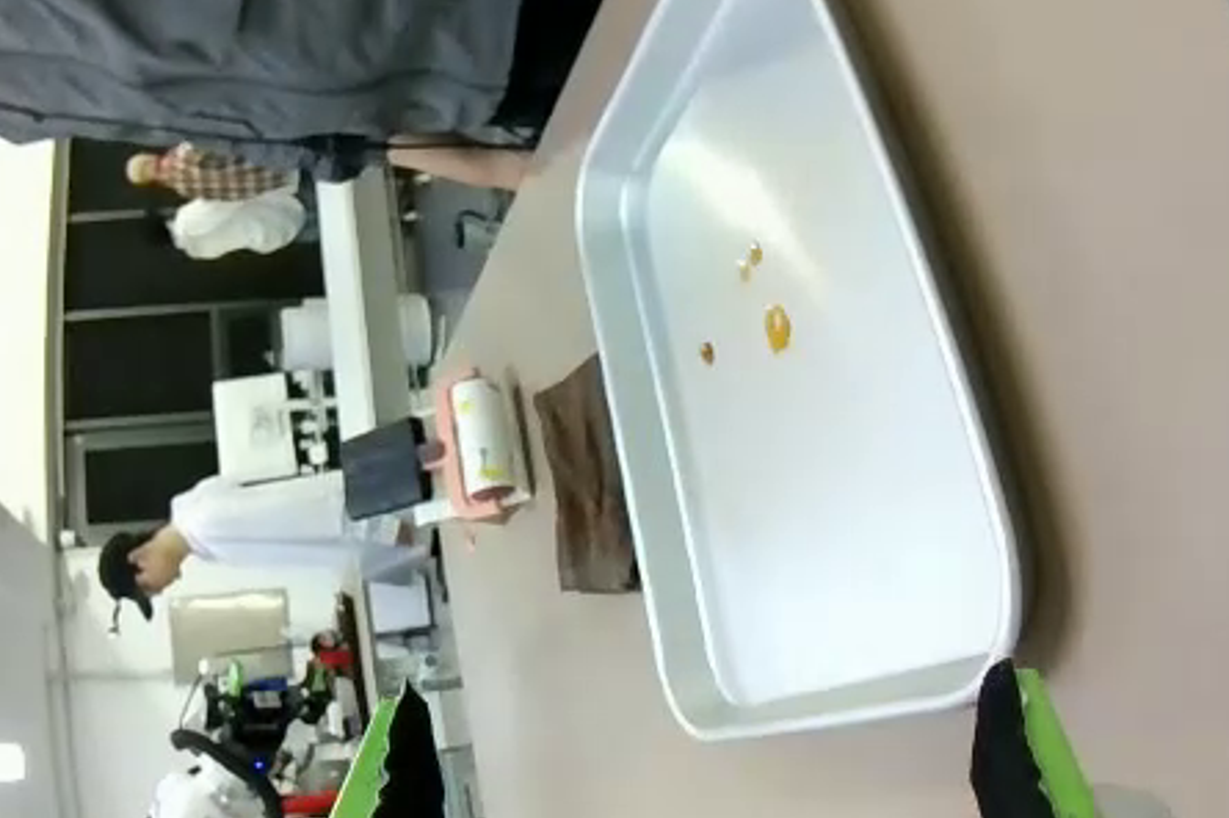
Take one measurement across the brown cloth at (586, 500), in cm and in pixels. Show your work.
Physical size ~ 15.7 cm
Endpoints: (566, 379), (601, 591)
Size in pixels = sqrt((601 - 566)**2 + (591 - 379)**2) = 215 px
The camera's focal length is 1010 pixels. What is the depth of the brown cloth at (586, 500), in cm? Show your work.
Depth = focal length * physical size / size in pixels = 1010 * 15.7 / 215 = 73.8 cm
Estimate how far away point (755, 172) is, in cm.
46.4
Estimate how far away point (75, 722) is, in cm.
557.3
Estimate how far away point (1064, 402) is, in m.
0.283
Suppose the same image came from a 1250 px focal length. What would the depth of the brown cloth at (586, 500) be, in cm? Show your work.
Depth = focal length * physical size / size in pixels = 1250 * 15.7 / 215 = 91.3 cm
